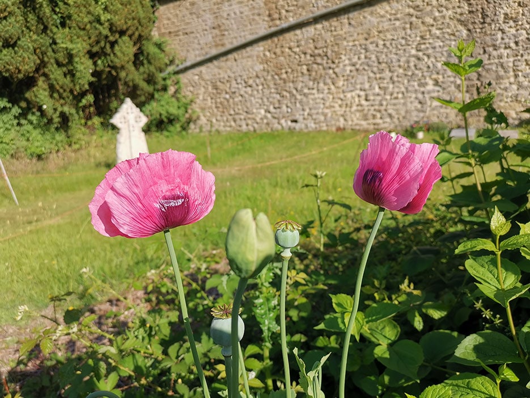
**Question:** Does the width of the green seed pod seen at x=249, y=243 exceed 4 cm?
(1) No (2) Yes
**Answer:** 1

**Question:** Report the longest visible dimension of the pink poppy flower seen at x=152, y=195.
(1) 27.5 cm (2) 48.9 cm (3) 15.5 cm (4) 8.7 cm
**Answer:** 4

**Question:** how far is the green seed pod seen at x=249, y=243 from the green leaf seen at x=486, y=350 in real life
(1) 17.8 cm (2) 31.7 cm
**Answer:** 2

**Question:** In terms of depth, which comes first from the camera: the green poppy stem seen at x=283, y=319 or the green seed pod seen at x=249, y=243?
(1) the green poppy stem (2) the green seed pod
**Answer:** 2

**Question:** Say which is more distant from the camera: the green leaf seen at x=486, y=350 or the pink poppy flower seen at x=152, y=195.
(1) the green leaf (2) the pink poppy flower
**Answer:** 1

